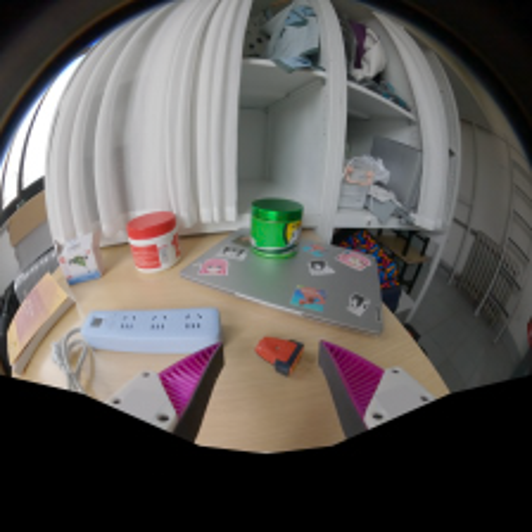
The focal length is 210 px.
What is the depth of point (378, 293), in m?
0.284
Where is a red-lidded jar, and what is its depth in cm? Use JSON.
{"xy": [153, 236], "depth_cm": 30.2}
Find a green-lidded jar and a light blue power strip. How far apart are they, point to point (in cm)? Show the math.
Green-lidded jar: pixel (276, 222), depth ~ 32.4 cm
Light blue power strip: pixel (179, 331), depth ~ 19.4 cm
Gap across the image ~ 17.3 cm
Depth gap = 32.4 - 19.4 = 13.0 cm
Distance = sqrt(gap across the image**2 + depth gap**2) = sqrt(17.3**2 + 13.0**2) = 21.6 cm
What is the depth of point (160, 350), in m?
0.191
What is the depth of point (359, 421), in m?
0.059
